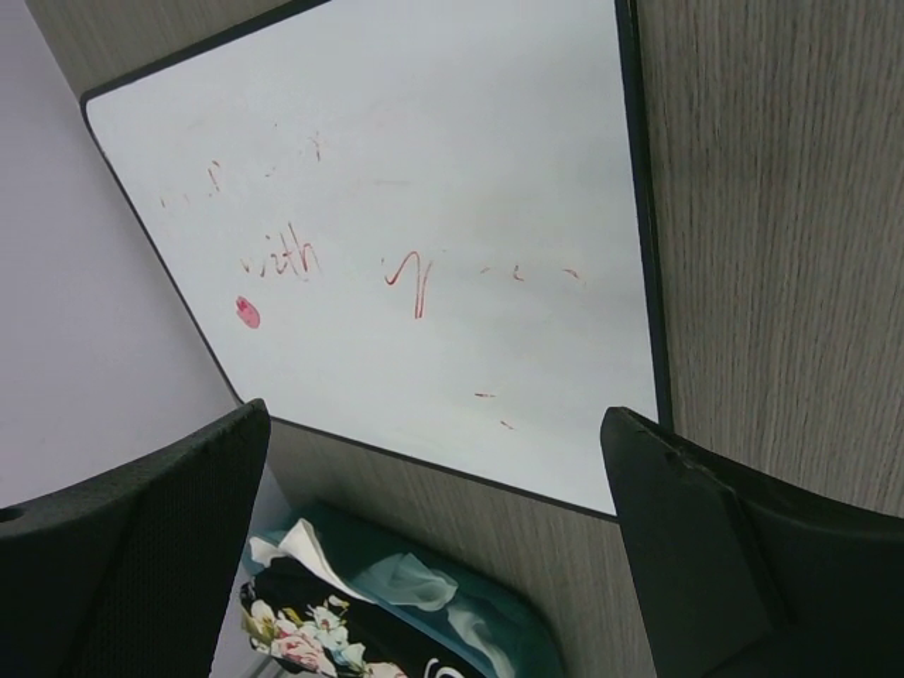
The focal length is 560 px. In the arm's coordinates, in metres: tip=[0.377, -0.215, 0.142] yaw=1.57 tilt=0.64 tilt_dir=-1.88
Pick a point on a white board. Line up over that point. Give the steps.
White board: pixel (359, 134)
Going straight down, the gripper lands at: (614, 231)
Offset right in the image ≈ -0.134 m
Offset up in the image ≈ 0.013 m
Image right, in the arm's axes = (cos(yaw), sin(yaw)) = (cos(1.57), sin(1.57)) = (0.001, 1.000)
Image up, in the arm's axes = (-sin(yaw), cos(yaw)) = (-1.000, 0.001)
Move = offset right × image right + offset up × image up = -0.134 × (0.001, 1.000) + 0.013 × (-1.000, 0.001) = (-0.013, -0.134) m
New position = tip + move = (0.377, -0.215) + (-0.013, -0.134) = (0.364, -0.349) m
Length of the move = √((-0.013)² + (-0.134)²) = 0.135 m
Lined up to begin with (within 0.02 m)? 0.135 ≥ 0.02, so no
